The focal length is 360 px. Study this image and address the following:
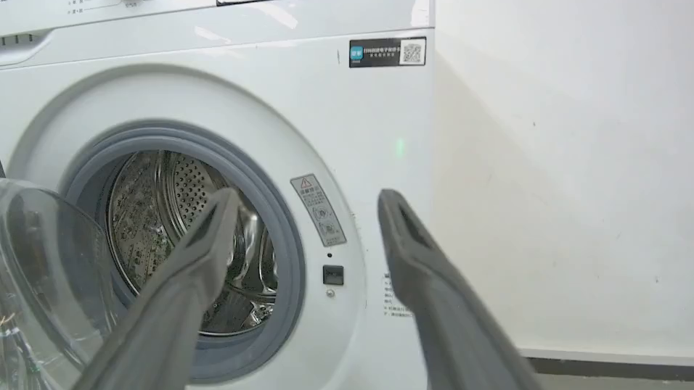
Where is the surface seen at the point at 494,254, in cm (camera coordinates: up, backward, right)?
(-13.7, -88.2, 33.8)

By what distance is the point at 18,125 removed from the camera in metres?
0.392

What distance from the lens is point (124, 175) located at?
0.442 metres

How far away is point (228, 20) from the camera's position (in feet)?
1.108

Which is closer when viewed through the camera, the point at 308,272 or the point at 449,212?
the point at 308,272

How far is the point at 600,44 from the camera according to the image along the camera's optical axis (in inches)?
28.88

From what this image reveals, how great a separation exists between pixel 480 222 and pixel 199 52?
719mm

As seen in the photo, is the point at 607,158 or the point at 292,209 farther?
the point at 607,158

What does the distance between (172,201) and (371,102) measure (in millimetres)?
298

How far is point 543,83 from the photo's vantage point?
0.769 m

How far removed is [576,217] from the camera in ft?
2.751

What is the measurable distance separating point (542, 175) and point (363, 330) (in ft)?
2.020

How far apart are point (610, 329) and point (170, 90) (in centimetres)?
105.5

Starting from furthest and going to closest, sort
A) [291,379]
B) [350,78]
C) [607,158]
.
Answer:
[607,158], [291,379], [350,78]

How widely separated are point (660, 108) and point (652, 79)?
0.061 m

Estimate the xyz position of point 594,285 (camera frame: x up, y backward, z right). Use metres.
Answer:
(-0.205, -0.877, 0.558)

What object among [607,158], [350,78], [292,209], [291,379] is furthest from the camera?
[607,158]

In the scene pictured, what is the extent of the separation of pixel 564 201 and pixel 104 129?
88.4 cm

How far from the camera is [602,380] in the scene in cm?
87.9

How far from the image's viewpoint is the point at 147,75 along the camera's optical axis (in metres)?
0.371

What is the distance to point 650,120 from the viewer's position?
76.9 cm

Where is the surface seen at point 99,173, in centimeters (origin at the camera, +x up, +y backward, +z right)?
(2.7, -41.9, -31.5)
